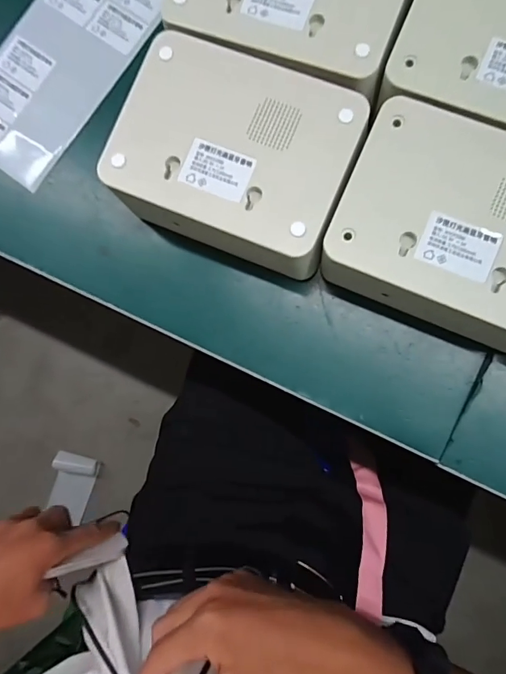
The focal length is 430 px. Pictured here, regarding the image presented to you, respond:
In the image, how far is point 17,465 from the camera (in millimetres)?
1049

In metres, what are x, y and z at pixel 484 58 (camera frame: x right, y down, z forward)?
(0.131, -0.156, 0.234)

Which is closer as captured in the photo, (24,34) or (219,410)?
(24,34)

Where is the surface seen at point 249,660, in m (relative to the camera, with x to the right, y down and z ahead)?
(-0.001, 0.193, 0.251)

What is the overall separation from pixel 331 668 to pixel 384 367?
0.625ft

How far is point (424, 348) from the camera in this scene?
27.5 centimetres

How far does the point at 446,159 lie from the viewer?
23.2 cm

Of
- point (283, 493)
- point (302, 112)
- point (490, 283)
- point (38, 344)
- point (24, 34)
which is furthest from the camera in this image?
point (38, 344)

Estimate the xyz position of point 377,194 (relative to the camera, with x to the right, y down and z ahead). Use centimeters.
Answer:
(7.1, -8.0, 23.8)

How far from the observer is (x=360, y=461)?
49.5cm

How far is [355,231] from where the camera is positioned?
0.237m

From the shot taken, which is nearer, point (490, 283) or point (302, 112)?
point (490, 283)

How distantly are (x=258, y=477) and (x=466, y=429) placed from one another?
0.247m

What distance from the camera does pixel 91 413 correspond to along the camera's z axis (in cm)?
104.1

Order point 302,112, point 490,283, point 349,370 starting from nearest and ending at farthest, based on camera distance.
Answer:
point 490,283
point 302,112
point 349,370

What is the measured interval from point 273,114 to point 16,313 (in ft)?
3.285

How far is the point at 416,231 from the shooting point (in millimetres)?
232

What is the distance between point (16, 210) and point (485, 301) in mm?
327

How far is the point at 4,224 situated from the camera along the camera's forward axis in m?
0.330

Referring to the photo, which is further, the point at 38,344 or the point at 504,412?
the point at 38,344

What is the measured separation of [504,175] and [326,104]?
0.108 meters

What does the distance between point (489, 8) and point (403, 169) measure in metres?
0.106

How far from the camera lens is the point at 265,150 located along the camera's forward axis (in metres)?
0.251
